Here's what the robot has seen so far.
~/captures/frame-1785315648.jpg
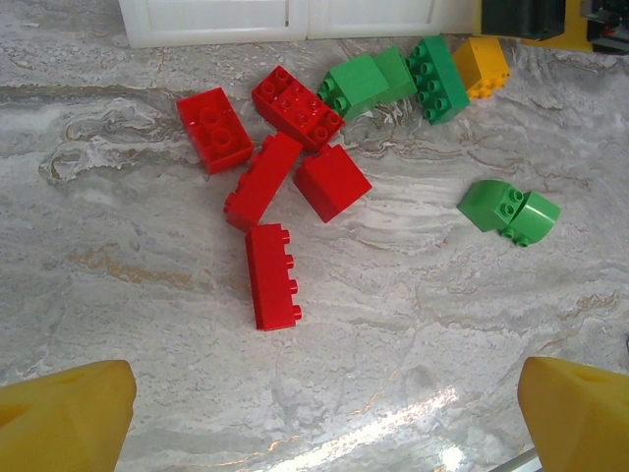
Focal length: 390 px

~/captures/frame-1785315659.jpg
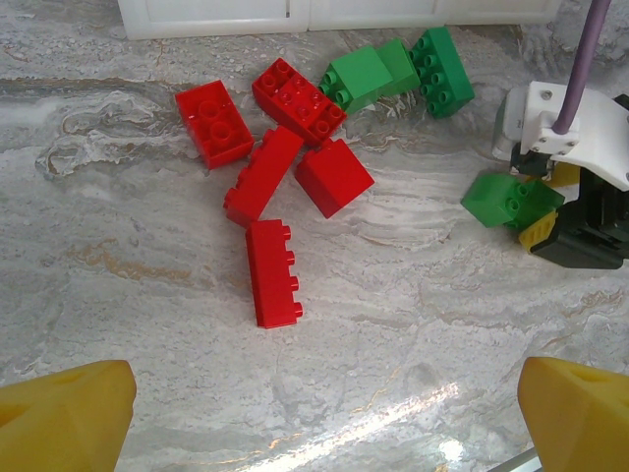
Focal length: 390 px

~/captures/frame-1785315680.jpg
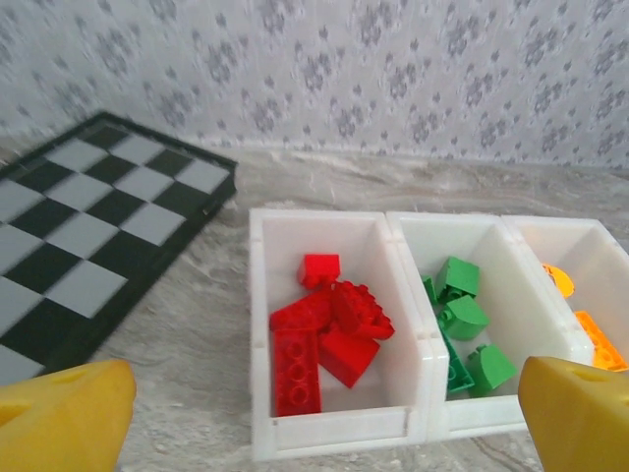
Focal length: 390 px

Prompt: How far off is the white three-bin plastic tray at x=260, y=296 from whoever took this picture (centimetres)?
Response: 27.2 cm.

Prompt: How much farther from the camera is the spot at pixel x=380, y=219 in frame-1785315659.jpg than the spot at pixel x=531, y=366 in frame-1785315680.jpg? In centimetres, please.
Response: 20.2 cm.

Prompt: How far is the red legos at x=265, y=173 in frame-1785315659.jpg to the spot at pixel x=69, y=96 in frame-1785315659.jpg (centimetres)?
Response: 13.7 cm.

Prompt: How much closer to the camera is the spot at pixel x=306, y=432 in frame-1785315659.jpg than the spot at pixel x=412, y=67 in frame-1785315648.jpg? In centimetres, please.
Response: 7.9 cm.

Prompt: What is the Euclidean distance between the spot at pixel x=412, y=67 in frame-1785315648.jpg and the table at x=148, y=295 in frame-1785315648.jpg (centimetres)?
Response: 27.1 cm.

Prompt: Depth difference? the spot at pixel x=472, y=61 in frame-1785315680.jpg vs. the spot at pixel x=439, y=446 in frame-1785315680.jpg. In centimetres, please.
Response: 20.2 cm.

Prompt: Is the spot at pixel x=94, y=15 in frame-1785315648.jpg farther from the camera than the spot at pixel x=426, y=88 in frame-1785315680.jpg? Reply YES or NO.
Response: NO.

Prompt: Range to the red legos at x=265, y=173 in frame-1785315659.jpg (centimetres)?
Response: 24.0 cm.

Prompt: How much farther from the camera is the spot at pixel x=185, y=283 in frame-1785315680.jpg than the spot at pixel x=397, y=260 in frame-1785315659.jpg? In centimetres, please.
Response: 6.8 cm.

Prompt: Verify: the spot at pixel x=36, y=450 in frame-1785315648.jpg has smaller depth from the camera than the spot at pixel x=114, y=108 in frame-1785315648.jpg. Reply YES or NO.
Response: YES.

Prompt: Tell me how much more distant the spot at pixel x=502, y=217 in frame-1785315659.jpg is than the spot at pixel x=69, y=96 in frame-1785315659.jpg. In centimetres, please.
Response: 5.2 cm.

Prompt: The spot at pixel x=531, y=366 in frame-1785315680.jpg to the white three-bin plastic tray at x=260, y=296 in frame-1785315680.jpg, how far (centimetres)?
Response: 20.5 cm.

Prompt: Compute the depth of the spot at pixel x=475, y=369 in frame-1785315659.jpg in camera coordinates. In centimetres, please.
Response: 28.8 cm.

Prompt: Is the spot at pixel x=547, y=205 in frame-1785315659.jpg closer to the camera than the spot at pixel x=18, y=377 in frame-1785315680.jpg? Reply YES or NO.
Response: NO.

